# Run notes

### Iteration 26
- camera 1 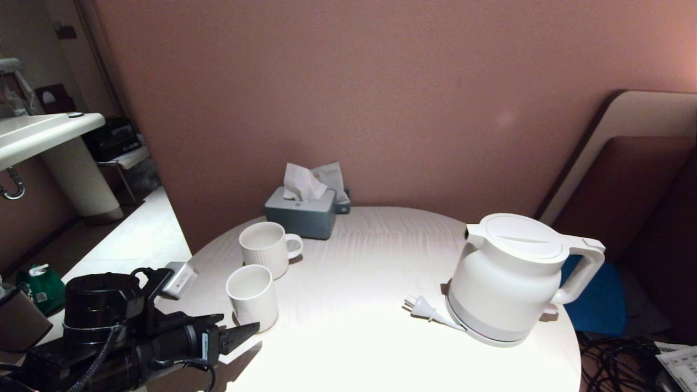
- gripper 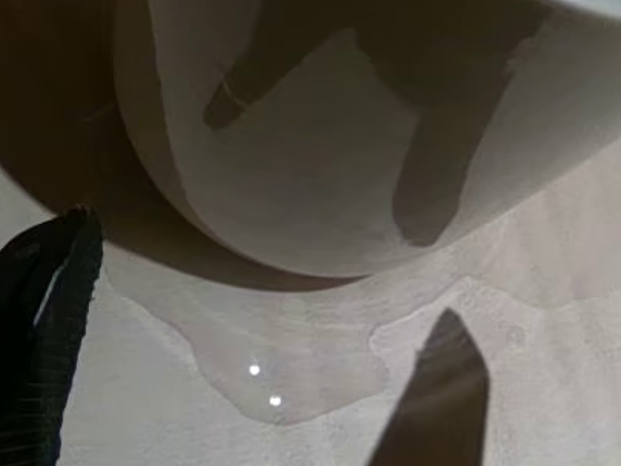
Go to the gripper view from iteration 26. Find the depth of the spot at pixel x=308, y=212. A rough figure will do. 5 in
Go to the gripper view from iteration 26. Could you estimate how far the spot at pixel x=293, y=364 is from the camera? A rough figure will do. 7 in

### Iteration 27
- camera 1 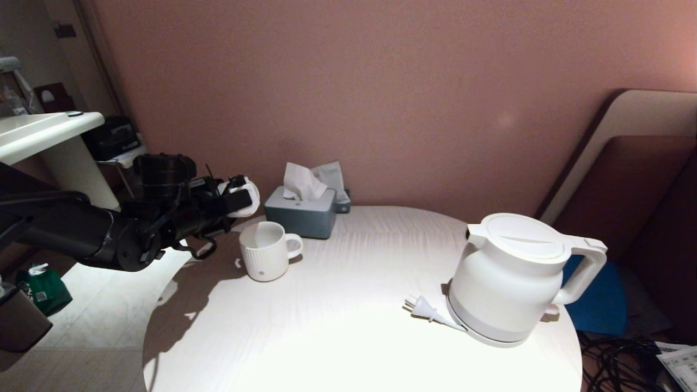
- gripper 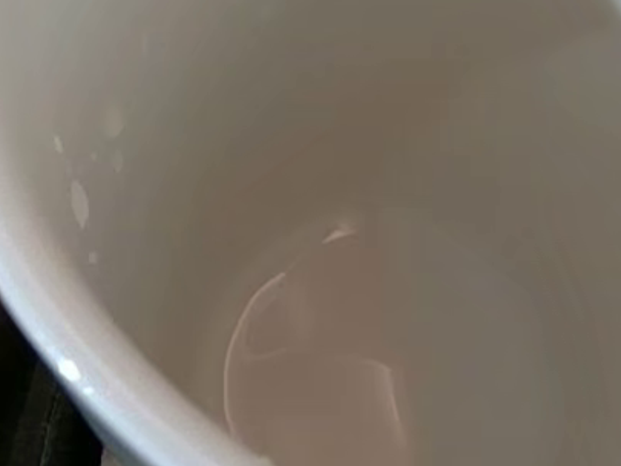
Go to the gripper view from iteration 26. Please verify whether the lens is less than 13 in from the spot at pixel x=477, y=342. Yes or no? yes
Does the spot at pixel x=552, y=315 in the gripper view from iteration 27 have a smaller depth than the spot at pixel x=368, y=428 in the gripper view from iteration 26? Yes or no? yes
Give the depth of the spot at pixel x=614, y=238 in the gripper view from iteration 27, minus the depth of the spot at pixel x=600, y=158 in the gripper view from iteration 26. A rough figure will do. -3 in
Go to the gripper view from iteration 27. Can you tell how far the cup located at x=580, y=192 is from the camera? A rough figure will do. 5 in
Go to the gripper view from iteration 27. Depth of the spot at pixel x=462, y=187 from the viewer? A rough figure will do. 6 in
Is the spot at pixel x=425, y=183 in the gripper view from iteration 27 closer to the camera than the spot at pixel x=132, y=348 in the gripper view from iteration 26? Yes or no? yes
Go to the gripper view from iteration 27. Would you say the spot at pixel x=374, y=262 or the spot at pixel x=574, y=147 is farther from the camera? the spot at pixel x=374, y=262
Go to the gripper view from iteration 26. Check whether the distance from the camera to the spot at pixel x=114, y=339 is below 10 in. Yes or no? yes
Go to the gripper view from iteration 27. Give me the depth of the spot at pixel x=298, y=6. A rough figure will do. 5 in
